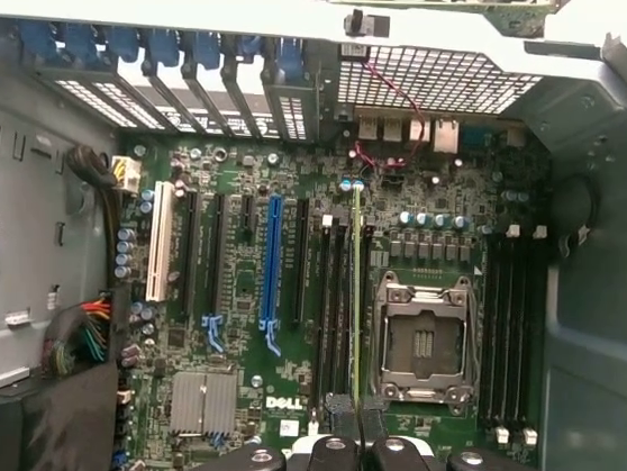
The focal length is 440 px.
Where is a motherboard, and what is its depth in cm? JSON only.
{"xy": [236, 260], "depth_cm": 33.3}
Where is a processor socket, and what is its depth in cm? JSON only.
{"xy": [423, 342], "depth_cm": 33.0}
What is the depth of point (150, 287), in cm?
31.6
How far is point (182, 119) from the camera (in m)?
0.300
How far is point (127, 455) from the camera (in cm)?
32.3
